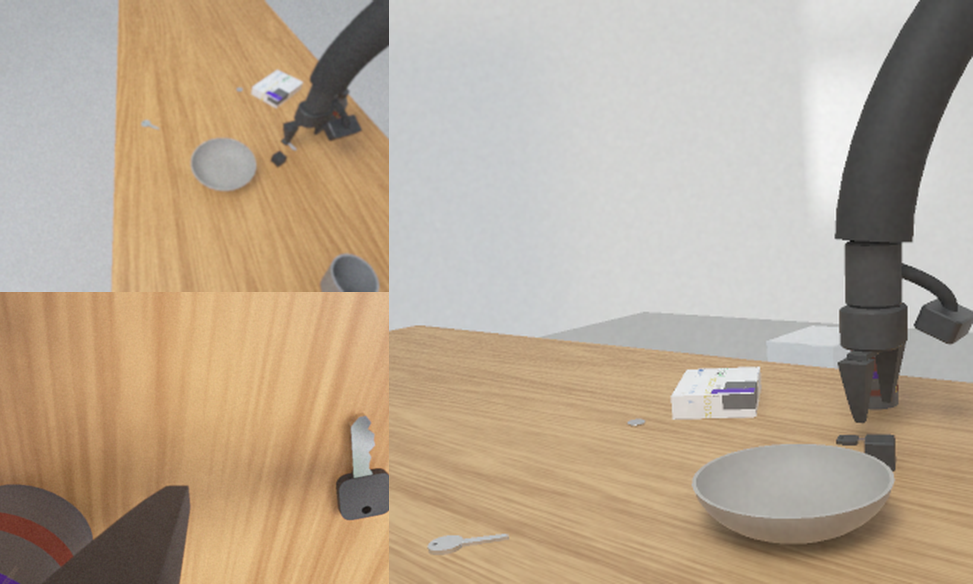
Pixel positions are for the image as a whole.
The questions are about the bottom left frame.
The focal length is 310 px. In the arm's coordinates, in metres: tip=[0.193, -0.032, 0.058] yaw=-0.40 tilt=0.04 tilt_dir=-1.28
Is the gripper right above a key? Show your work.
Key: at (363, 478)
Where the gripper would land: (295, 454)
Offset right in the image ≈ 0.024 m
Offset up in the image ≈ -0.008 m
Image right, in the arm's axes = (cos(yaw), sin(yaw)) = (cos(-0.40), sin(-0.40)) = (0.921, -0.389)
Image up, in the arm's axes = (-sin(yaw), cos(yaw)) = (0.389, 0.921)
Move = offset right × image right + offset up × image up = 0.024 × (0.921, -0.389) + (-0.008) × (0.389, 0.921) = (0.019, -0.017) m
Goal = tip + move = (0.193, -0.032) + (0.019, -0.017) = (0.212, -0.049) m
Length of the move = √(0.019² + (-0.017)²) = 0.025 m
Lined up (within 0.02 m)? 0.025 ≥ 0.02, so no
